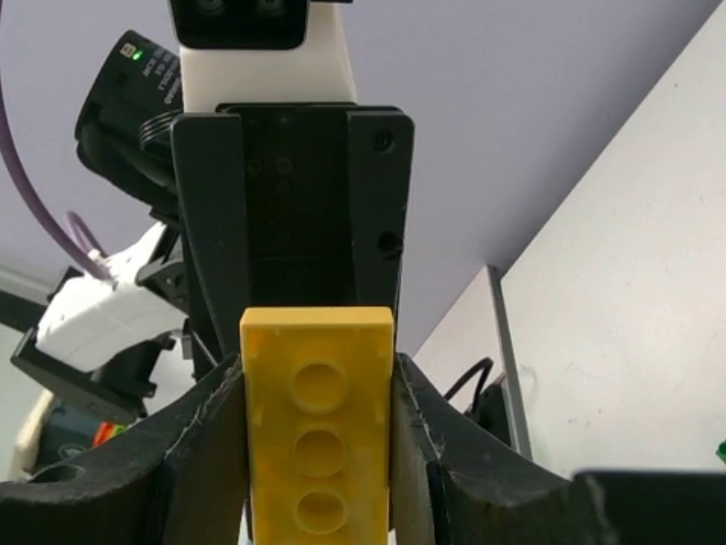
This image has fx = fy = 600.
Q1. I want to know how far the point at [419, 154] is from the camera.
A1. about 70.6 centimetres

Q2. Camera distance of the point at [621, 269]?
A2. about 52.4 centimetres

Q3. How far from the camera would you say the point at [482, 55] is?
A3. about 63.3 centimetres

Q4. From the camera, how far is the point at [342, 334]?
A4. about 12.3 centimetres

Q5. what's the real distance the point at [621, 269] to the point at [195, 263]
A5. about 44.2 centimetres

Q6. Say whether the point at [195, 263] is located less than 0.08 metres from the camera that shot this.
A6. no

